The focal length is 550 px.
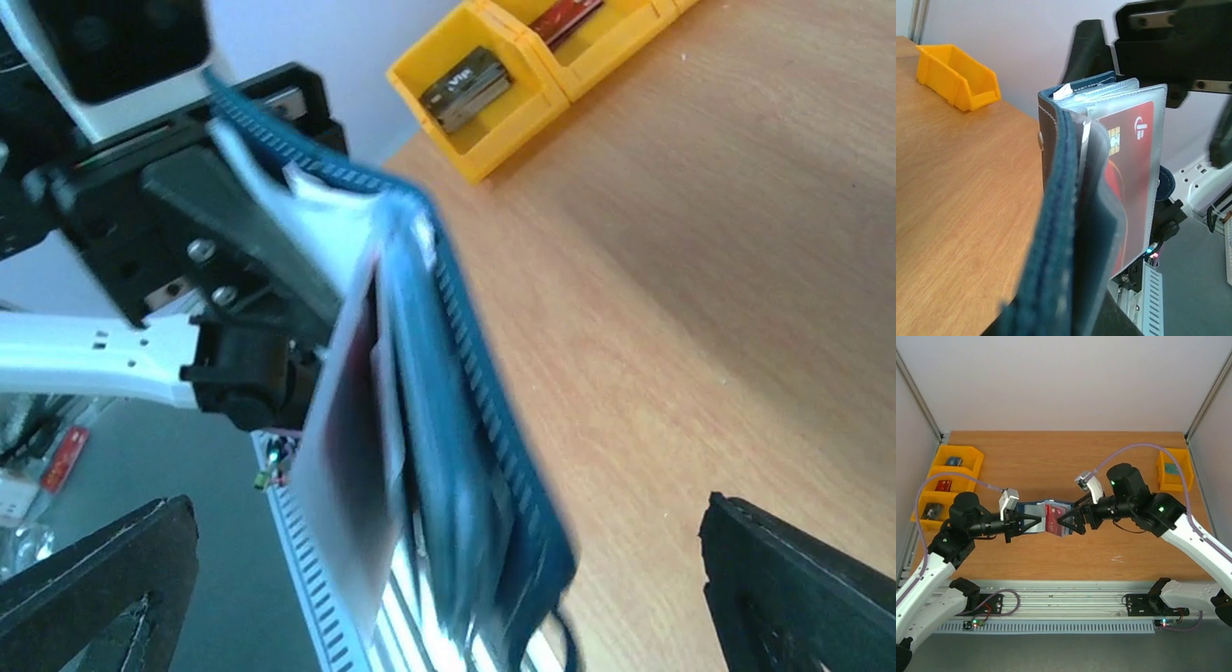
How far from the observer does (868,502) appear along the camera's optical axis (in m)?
0.304

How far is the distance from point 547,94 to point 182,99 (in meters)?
0.410

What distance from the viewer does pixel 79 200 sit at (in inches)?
6.05

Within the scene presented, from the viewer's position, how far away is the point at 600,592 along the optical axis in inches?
13.91

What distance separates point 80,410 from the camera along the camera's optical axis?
2.564ft

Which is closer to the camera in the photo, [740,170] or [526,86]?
[740,170]

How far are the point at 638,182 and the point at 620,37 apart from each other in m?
0.144

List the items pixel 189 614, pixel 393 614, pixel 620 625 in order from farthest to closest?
pixel 189 614, pixel 393 614, pixel 620 625

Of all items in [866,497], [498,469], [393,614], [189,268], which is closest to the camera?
[498,469]

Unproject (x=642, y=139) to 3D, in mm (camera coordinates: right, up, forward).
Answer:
(176, 171, 487)

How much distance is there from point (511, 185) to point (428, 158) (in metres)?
0.129

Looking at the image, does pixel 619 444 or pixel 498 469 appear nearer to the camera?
pixel 498 469

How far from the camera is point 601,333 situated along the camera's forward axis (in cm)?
42.9

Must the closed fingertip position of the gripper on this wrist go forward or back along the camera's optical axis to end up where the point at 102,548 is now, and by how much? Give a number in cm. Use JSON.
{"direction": "back", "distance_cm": 2.4}

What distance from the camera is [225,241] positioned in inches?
6.05

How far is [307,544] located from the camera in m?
0.481

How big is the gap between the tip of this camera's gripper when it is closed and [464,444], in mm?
19

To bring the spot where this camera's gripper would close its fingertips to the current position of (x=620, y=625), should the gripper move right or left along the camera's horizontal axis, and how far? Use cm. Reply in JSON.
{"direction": "right", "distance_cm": 11.0}

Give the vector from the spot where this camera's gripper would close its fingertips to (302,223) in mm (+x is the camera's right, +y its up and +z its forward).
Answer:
(-36, 61, 43)

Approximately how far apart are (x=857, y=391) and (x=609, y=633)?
0.695ft

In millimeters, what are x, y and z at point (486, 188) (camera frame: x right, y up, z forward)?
(43, 146, 559)

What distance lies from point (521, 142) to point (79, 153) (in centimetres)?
43.1

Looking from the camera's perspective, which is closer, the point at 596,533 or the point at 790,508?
the point at 790,508

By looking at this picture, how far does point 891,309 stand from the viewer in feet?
1.107

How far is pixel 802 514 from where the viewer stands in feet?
1.040

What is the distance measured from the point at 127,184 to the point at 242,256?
4.2cm

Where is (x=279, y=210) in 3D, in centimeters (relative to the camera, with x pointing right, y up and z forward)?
(-4.4, 3.2, 14.7)
